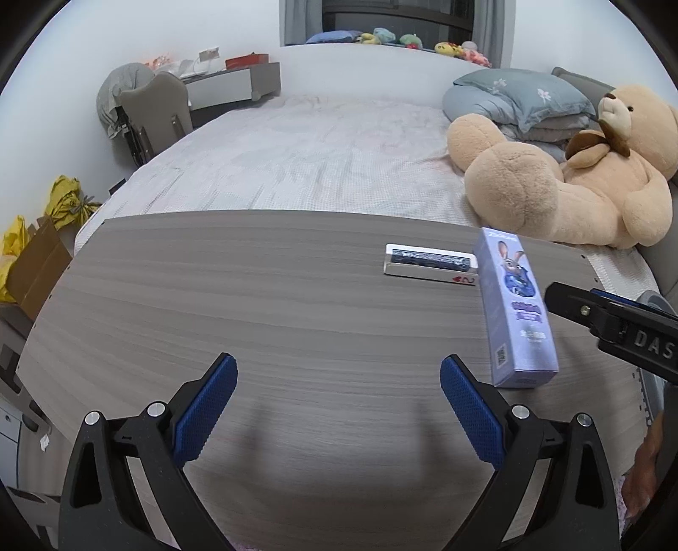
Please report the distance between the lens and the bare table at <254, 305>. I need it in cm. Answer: It's about 20.2 cm away.
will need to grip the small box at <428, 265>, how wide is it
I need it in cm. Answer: Around 2.8 cm, I'd say.
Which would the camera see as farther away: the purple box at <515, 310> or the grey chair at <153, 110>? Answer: I'd go with the grey chair.
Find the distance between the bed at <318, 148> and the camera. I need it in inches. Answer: Somewhere near 26.0 in.
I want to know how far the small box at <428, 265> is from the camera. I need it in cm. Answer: About 21.6 cm from the camera.
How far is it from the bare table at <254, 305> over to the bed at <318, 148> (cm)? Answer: ~60.8 cm
